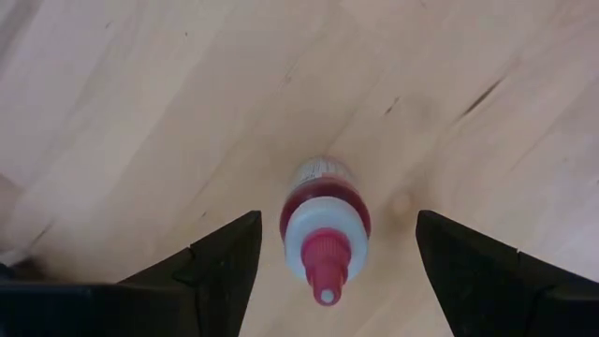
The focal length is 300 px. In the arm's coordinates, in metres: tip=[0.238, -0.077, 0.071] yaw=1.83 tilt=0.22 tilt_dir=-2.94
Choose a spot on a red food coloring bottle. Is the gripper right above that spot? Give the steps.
Red food coloring bottle: at (326, 223)
Spot straight below the gripper: (330, 224)
Error right in the image: about -0.001 m
Error up in the image: about 0.001 m
Image right, in the arm's axes = (cos(yaw), sin(yaw)) = (cos(1.83), sin(1.83)) = (-0.256, 0.967)
Image up, in the arm's axes = (-sin(yaw), cos(yaw)) = (-0.967, -0.256)
Move = error right * image right + error up * image up = -0.001 * (-0.256, 0.967) + 0.001 * (-0.967, -0.256) = (-0.001, -0.001) m
Target = tip + move = (0.238, -0.077) + (-0.001, -0.001) = (0.237, -0.078) m
Distance to move = sqrt((-0.001)^2 + (-0.001)^2) = 0.001 m
Lined up (within 0.02 m)? 0.001 < 0.02, so yes
